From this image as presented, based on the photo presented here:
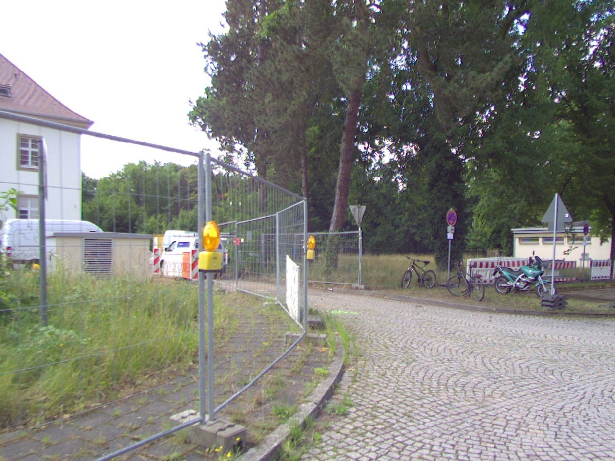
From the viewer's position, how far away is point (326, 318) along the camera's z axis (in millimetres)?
8631

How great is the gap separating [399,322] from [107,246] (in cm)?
1098

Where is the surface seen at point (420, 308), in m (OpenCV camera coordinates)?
(2.81, 1.86, 12.09)

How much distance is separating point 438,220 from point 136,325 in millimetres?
19587

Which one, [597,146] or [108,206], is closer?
[597,146]

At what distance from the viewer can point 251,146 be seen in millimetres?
17868

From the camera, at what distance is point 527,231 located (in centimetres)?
4784

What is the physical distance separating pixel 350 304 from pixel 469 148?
1166 cm

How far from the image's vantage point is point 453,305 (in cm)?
1353

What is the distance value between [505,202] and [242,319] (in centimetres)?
5284

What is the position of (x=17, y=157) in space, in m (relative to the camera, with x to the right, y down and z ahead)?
(-18.35, -4.41, 30.99)

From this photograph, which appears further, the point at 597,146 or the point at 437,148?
the point at 597,146

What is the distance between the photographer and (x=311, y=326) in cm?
789

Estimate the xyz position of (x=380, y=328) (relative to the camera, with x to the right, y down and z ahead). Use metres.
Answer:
(1.29, 1.66, 8.54)

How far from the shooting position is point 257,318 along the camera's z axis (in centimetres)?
860

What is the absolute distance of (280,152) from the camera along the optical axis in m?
18.3

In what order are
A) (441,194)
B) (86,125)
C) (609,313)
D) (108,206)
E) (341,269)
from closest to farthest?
(86,125) → (609,313) → (341,269) → (441,194) → (108,206)

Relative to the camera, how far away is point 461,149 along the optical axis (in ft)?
73.0

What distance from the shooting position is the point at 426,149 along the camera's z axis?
2321 centimetres

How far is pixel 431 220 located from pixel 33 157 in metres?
25.3

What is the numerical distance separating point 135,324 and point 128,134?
10.4 ft

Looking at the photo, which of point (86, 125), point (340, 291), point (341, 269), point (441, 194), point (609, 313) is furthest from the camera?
point (441, 194)

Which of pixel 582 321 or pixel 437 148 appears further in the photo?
pixel 437 148
